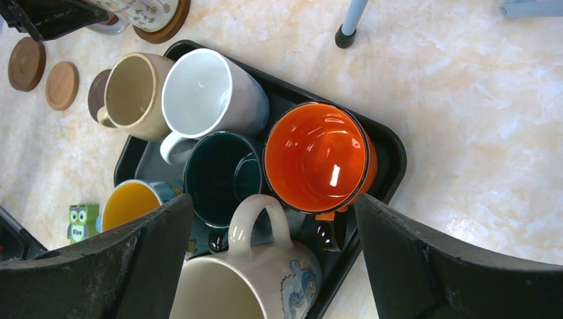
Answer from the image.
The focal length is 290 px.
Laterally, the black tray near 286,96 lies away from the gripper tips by 10 millimeters to the right.
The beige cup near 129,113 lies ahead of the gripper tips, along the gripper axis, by 179 millimeters.
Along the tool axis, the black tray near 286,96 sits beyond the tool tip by 184 millimeters.
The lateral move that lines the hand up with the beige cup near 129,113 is 174 millimeters to the left.
